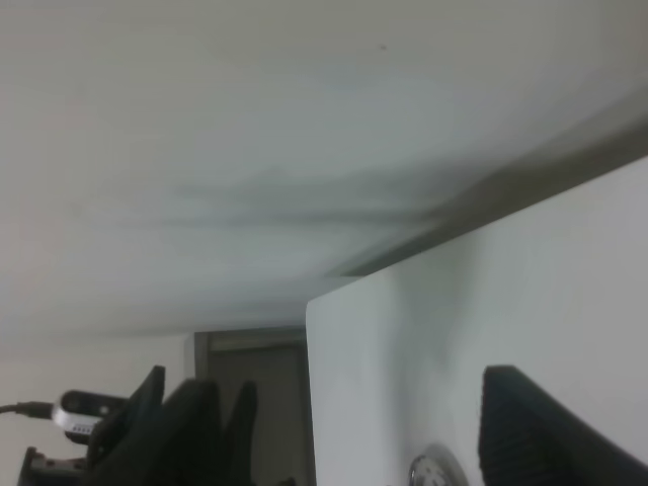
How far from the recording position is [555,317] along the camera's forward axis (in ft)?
1.095

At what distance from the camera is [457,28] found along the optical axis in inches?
9.61

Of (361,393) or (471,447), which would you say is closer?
(471,447)

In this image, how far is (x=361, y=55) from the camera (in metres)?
0.249

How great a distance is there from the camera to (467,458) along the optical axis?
1.384 feet

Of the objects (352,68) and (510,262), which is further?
(510,262)

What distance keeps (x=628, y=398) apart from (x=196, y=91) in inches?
9.25

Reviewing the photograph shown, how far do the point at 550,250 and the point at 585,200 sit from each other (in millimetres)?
37

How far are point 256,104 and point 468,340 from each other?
9.14 inches

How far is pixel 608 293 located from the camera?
0.297 metres

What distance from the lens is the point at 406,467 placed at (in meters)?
0.517

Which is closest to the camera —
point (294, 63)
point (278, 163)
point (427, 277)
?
point (294, 63)

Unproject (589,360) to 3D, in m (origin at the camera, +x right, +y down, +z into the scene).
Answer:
(0.131, 0.058, 0.309)

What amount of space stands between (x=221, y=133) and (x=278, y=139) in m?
0.031

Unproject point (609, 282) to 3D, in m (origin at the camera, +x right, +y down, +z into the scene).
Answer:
(0.134, 0.018, 0.296)

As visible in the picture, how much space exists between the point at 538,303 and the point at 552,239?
38mm

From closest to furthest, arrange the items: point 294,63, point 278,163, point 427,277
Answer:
point 294,63, point 278,163, point 427,277

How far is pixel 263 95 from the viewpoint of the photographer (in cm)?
26.7

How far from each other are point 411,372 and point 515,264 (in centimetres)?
17.2

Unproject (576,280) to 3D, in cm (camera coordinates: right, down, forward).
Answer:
(12.8, 1.9, 31.8)

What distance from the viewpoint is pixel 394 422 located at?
0.542m

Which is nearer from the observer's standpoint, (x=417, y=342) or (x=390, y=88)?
(x=390, y=88)

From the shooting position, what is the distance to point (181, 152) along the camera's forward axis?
0.312m
